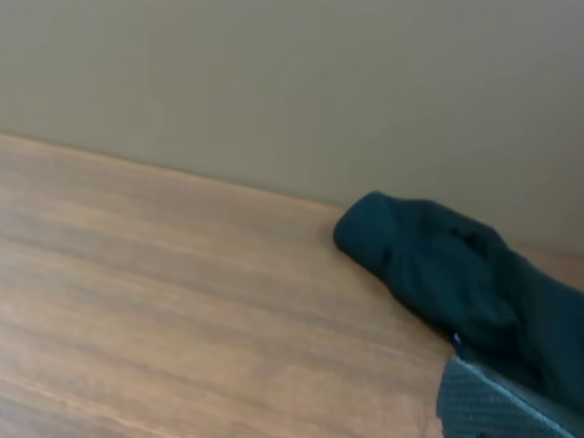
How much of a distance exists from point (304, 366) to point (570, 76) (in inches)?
15.59

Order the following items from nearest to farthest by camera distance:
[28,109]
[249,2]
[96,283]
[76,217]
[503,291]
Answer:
[96,283]
[503,291]
[76,217]
[249,2]
[28,109]

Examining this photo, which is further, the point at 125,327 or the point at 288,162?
the point at 288,162

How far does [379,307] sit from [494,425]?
15.41 inches

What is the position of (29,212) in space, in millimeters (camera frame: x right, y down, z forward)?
(-260, -6, 487)

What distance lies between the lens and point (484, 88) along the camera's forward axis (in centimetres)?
56.9

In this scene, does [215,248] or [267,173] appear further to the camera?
[267,173]

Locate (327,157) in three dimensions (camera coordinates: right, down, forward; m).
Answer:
(0.038, -0.071, 0.619)

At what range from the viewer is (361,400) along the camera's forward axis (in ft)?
1.225

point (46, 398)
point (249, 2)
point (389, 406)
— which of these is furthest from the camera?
point (249, 2)

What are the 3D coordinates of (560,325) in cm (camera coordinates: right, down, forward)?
(17.4, 7.0, 38.5)

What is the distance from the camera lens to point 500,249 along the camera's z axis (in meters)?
0.526

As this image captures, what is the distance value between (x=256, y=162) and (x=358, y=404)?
335mm

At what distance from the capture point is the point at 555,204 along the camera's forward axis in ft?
2.046

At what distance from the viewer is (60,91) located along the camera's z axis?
1.992 feet

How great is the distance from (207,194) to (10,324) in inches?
11.34

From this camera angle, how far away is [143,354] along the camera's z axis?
0.359 metres

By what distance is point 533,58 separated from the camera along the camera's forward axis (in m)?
0.552

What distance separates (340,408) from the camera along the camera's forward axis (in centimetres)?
36.1

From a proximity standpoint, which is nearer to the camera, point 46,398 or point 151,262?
point 46,398

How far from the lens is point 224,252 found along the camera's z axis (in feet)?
1.642

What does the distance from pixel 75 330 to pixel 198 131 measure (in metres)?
0.318

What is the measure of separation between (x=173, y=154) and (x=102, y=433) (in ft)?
1.302
